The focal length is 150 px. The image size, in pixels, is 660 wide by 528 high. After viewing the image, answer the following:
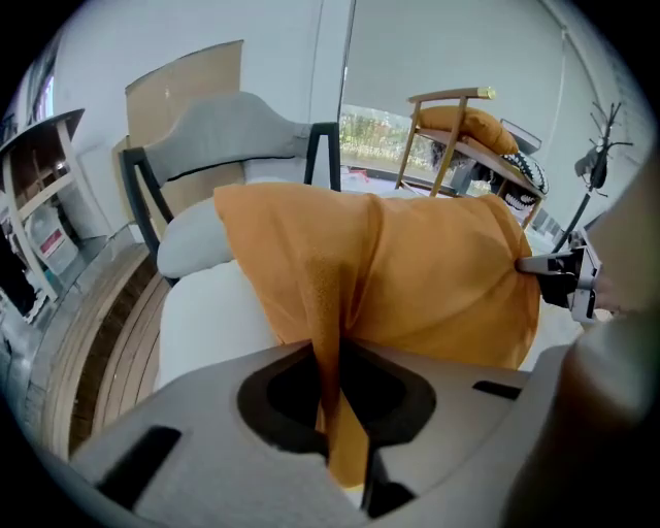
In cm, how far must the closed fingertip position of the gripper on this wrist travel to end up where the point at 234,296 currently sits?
18.3

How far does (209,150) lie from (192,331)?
54.1 centimetres

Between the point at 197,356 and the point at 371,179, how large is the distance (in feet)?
3.17

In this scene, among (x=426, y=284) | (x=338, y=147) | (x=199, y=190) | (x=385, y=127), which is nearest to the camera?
(x=426, y=284)

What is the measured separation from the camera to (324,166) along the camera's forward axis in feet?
1.73

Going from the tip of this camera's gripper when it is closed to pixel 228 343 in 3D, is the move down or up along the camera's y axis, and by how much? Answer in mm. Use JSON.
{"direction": "down", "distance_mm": 61}

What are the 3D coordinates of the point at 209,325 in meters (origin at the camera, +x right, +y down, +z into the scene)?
(-0.173, 0.087, 0.182)

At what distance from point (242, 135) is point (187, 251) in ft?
1.51

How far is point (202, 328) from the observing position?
17.5 cm

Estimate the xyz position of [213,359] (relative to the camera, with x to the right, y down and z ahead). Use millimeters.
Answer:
(-166, 135, 170)

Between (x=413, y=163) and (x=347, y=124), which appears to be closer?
(x=347, y=124)

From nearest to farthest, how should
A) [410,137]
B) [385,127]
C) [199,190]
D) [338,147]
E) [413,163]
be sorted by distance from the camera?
[338,147]
[410,137]
[199,190]
[385,127]
[413,163]

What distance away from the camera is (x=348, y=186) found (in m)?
0.64

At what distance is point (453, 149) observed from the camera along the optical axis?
0.912 ft

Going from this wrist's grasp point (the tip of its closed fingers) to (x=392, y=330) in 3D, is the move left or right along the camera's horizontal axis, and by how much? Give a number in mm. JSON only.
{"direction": "right", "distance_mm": 37}

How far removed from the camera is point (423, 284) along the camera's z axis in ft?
0.35

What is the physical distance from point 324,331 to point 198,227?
32.8 centimetres

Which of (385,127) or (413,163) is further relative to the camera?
(413,163)

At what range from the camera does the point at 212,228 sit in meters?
0.25

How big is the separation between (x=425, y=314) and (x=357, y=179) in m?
0.73

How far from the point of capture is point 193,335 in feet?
0.55

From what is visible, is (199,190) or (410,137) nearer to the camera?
(410,137)

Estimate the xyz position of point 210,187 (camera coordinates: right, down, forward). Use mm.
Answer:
(-512, -333, 528)

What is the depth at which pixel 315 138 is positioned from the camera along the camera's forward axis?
1.297 feet

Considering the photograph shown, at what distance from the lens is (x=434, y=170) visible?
1.975ft

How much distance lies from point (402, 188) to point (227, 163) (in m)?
0.67

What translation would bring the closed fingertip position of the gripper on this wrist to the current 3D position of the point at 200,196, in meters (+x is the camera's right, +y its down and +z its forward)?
(-0.570, -0.349, 0.414)
